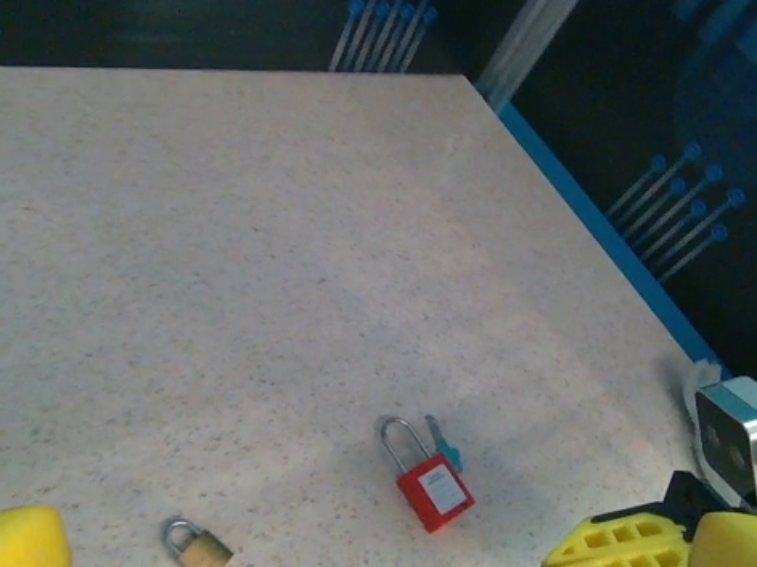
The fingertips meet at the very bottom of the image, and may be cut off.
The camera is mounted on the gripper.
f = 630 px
To center on the red padlock, the arm must translate right.
The approach-axis offset between the TCP and the red padlock is 0.28 m.
